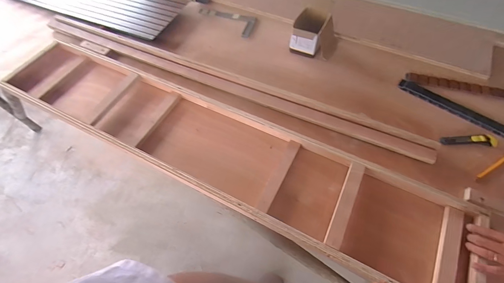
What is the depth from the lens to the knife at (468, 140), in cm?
71.2
